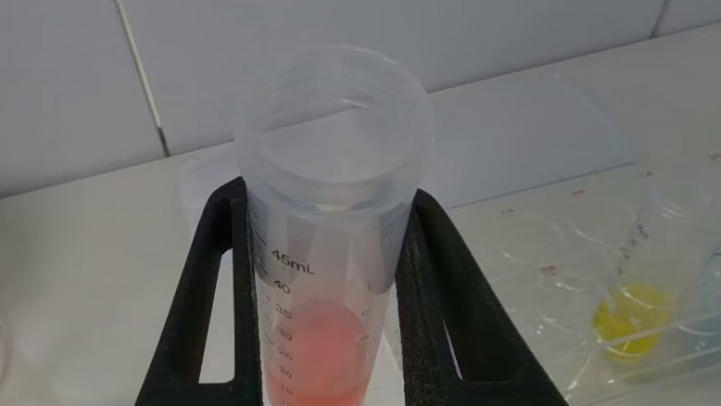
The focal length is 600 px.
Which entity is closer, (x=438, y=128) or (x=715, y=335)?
(x=715, y=335)

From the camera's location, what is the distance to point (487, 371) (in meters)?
0.090

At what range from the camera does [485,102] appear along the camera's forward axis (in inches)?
18.32

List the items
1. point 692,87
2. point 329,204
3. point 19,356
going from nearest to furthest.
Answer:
1. point 329,204
2. point 19,356
3. point 692,87

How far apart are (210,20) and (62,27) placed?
91 mm

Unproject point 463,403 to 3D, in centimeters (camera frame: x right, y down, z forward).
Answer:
(1.3, 2.5, 7.7)

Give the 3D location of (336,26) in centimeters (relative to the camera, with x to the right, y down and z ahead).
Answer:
(-1.8, -12.0, 41.3)

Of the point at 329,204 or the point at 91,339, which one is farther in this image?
the point at 91,339

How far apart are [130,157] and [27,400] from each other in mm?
190

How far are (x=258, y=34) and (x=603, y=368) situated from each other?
0.927ft

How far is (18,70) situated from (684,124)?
44.8 cm

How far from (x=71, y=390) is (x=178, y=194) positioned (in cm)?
15.2

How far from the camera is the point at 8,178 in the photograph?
15.75 inches

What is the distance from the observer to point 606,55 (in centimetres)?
50.6

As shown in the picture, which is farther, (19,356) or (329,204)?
(19,356)

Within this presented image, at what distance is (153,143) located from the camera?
426 mm

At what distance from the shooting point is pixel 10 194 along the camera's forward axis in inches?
16.10

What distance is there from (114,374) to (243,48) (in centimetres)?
22.5

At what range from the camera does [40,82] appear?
36.1cm

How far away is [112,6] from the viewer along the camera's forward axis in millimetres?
347

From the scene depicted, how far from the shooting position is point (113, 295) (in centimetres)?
35.2

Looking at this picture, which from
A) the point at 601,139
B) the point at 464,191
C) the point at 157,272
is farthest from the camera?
the point at 601,139

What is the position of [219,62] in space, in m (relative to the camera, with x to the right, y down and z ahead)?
(-0.097, -0.096, 0.400)
